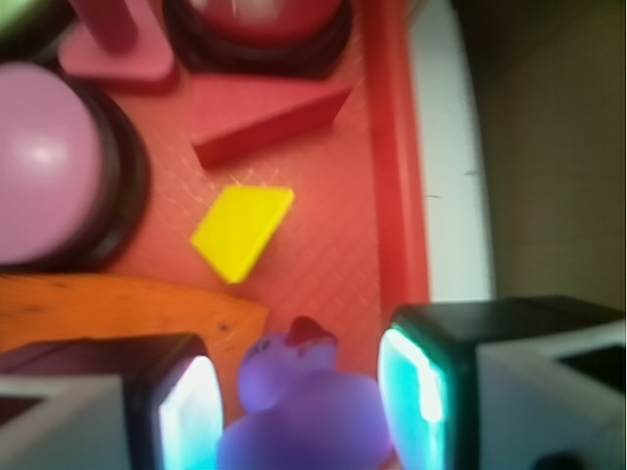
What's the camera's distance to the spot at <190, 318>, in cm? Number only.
13.7

